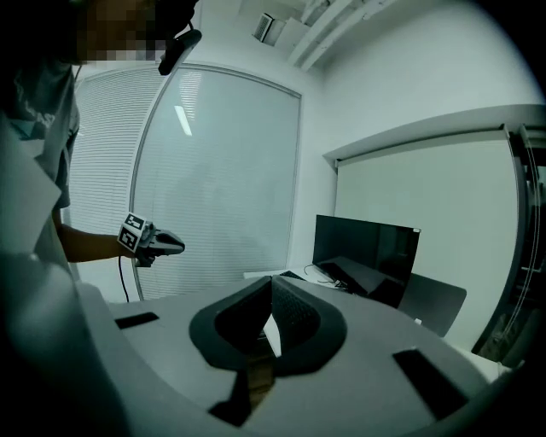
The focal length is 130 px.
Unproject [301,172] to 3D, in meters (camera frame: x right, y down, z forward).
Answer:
(0.227, -0.347, 1.014)

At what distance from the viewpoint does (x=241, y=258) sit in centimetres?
88.4

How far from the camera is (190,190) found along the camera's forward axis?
73.0 cm

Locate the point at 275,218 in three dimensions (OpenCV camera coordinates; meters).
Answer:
(0.009, 0.022, 0.963)

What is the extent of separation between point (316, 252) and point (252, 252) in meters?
0.462

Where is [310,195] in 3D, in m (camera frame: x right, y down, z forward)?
(0.306, -0.170, 1.058)

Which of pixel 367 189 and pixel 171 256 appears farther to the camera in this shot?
pixel 367 189

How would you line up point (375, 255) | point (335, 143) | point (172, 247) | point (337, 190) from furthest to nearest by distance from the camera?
1. point (337, 190)
2. point (335, 143)
3. point (375, 255)
4. point (172, 247)

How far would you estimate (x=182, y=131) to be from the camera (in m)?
0.667

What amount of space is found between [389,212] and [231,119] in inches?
49.76

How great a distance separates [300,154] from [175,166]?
932mm

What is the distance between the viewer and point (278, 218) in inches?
38.32

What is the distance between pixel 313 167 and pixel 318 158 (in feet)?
0.384

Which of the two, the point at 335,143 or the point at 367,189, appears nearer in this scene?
the point at 367,189

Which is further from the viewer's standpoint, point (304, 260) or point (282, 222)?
point (304, 260)

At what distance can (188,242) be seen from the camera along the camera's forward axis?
0.743 meters

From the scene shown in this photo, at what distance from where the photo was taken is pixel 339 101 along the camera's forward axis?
2.886 feet

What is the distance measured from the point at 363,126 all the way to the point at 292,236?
3.272 ft

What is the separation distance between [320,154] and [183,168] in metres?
1.098

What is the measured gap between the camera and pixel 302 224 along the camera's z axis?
1049mm

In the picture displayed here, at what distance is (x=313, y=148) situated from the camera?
104.5 centimetres

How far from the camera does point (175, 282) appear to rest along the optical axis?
0.714 meters

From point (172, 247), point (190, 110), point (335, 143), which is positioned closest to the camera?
point (172, 247)
